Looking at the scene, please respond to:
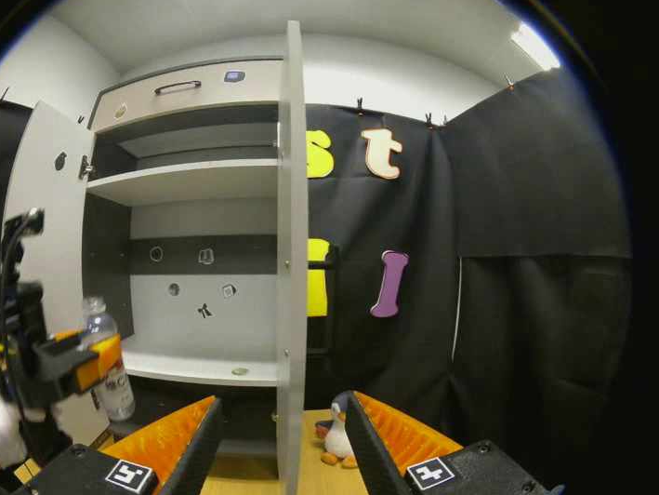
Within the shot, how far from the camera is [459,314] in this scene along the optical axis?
49.26 inches

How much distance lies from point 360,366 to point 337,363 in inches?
4.14

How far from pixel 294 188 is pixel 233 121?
0.456 meters

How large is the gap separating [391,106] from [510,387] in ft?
5.020

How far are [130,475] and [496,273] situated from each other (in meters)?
1.325

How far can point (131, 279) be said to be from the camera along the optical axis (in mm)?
739

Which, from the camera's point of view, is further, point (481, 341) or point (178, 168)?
point (481, 341)

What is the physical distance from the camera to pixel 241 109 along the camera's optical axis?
52.5 cm

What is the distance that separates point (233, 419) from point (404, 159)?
4.198ft

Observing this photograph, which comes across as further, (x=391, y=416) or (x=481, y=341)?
(x=481, y=341)

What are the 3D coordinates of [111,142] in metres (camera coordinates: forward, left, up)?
(0.570, 0.549, 0.348)

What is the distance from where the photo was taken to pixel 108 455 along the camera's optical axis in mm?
48

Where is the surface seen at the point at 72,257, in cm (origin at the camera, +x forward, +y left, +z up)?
(46.2, 56.2, 0.1)

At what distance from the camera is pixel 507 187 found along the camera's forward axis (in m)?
1.051

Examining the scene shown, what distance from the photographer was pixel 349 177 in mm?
1109

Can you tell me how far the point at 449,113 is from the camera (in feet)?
4.683

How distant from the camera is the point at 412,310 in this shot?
3.833 ft

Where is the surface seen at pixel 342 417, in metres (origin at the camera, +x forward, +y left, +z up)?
(0.594, -0.049, -0.454)

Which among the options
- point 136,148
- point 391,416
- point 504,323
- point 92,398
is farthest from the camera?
point 504,323

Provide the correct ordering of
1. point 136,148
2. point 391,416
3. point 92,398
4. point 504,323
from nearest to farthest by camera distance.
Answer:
point 391,416, point 92,398, point 136,148, point 504,323

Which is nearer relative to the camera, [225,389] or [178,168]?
[178,168]

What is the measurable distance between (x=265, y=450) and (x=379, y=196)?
1038 millimetres

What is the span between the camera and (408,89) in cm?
138.0
